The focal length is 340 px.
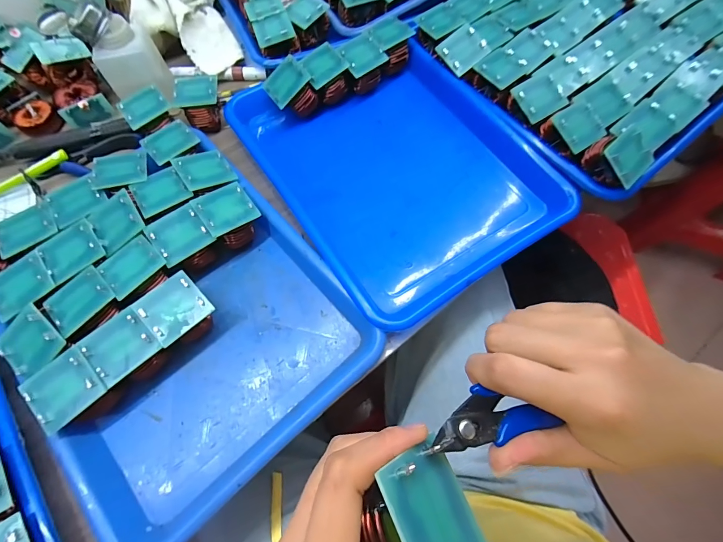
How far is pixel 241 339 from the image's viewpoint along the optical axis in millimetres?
312

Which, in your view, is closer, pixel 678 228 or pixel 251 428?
pixel 251 428

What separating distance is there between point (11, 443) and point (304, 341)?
22.6cm

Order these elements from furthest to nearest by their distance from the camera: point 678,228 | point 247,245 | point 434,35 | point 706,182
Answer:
point 678,228, point 706,182, point 434,35, point 247,245

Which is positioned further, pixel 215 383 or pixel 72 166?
pixel 72 166

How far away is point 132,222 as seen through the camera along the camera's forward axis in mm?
306

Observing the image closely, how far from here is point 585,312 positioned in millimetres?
173

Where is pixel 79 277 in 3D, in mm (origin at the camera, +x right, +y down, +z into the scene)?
(-239, 5, 292)

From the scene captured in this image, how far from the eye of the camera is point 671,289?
137.9 cm

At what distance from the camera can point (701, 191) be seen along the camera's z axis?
1.061 meters

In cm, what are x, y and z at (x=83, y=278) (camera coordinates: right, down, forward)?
(-23.5, 0.7, 29.1)

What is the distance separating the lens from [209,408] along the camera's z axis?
29.0cm

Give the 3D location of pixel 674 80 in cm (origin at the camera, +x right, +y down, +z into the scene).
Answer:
(34.8, -21.1, 38.2)

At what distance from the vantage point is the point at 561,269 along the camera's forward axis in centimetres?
50.5

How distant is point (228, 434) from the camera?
0.926 feet

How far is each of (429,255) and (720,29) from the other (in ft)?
1.615

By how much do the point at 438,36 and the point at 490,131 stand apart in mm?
140

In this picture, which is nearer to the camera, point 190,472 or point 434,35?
point 190,472

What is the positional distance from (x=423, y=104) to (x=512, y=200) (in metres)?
0.158

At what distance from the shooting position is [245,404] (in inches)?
11.47

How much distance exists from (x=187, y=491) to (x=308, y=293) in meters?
0.183

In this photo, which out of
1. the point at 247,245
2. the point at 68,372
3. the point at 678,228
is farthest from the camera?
the point at 678,228

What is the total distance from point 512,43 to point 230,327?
0.444 metres
